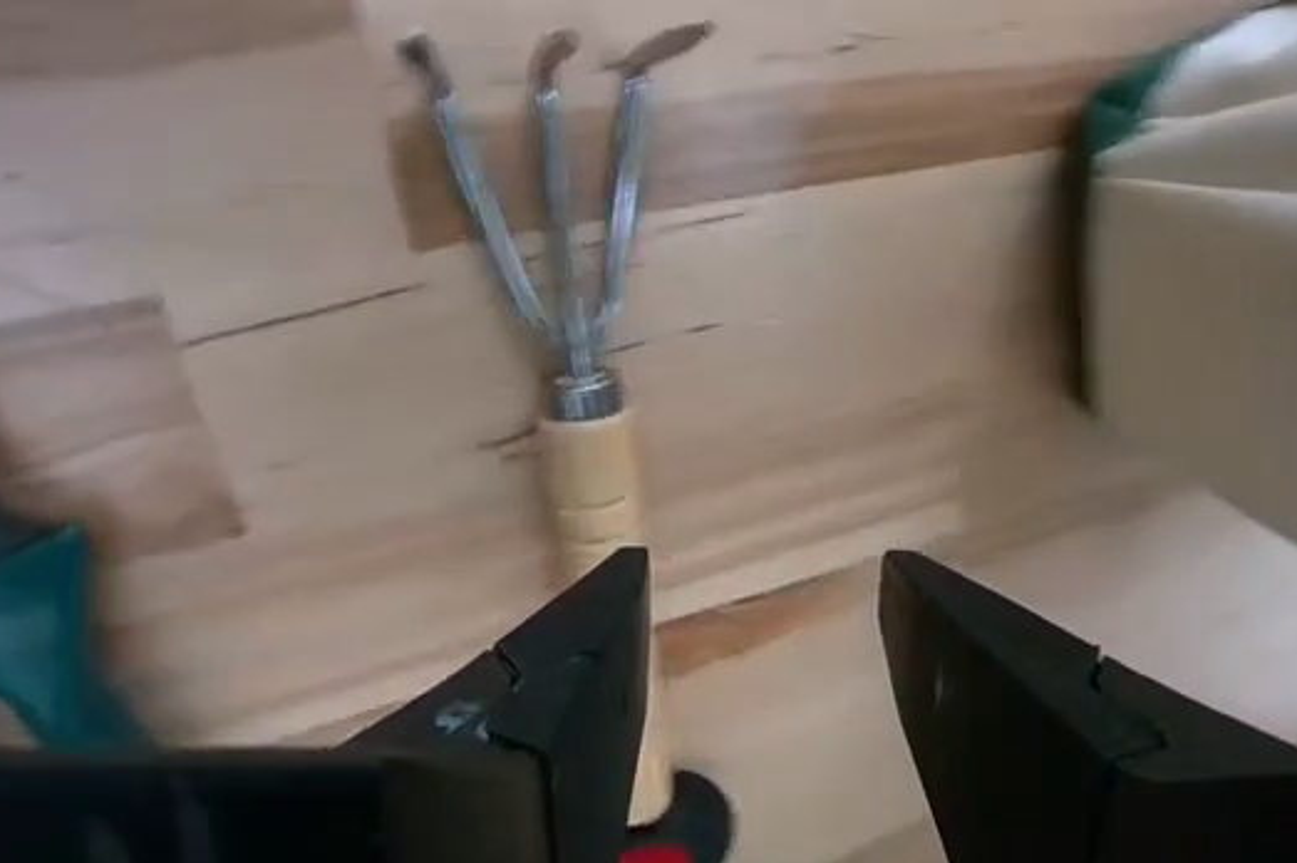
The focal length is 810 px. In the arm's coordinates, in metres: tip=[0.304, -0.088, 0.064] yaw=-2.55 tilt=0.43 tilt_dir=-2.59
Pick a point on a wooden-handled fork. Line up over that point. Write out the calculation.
Wooden-handled fork: pixel (566, 323)
Spot straight below the gripper: (615, 450)
Offset right in the picture: about -0.005 m
Offset up in the picture: about 0.024 m
Picture right, in the arm's axes = (cos(yaw), sin(yaw)) = (cos(-2.55), sin(-2.55)) = (-0.830, -0.558)
Picture up, in the arm's axes = (-sin(yaw), cos(yaw)) = (0.558, -0.830)
Move = offset right * picture right + offset up * picture up = -0.005 * (-0.830, -0.558) + 0.024 * (0.558, -0.830) = (0.018, -0.017) m
New position = tip + move = (0.304, -0.088) + (0.018, -0.017) = (0.322, -0.105) m
Length of the move = sqrt(0.018^2 + (-0.017)^2) = 0.025 m
Already lined up (within 0.02 m)? 0.025 >= 0.02, so no
